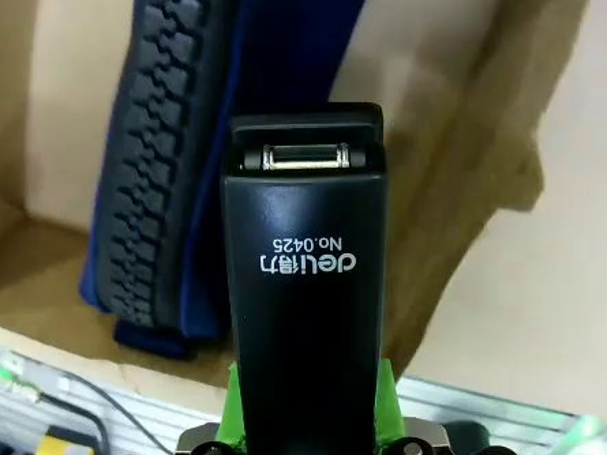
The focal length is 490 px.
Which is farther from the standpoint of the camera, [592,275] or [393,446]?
[592,275]

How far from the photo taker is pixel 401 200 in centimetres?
21.6

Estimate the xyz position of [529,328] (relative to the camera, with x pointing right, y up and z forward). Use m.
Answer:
(0.127, -0.054, 0.253)

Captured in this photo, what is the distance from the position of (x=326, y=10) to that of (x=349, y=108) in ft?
0.31

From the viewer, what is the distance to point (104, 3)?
7.05 inches

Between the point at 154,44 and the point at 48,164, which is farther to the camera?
the point at 48,164

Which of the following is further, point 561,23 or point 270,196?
point 561,23

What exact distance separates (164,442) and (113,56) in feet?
1.61

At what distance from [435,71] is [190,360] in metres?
0.15

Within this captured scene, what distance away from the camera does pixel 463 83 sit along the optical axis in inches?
7.40

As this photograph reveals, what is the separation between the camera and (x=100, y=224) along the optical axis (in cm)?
13.1

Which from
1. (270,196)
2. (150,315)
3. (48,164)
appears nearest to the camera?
(270,196)

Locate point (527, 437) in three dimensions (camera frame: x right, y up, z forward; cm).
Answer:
(26.9, -24.4, 51.2)

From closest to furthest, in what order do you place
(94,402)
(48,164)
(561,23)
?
1. (561,23)
2. (48,164)
3. (94,402)

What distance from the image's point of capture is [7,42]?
0.544ft

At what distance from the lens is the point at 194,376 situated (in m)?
0.17

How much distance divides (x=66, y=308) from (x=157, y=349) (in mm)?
44

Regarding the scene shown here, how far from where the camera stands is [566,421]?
0.49 m

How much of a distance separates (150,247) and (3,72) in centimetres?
11.5

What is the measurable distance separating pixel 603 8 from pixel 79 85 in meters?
0.23

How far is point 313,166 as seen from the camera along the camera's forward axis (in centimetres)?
8.9

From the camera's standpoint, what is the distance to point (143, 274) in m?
0.14

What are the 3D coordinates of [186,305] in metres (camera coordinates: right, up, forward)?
(-0.035, -0.023, 0.144)
